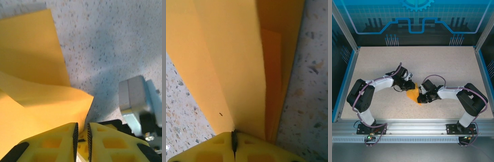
Prompt: What up/down adjustment of the end effector, in its own frame, centers it on the layered paper seen at (223, 47)? Round it.
Response: Up 2 inches.

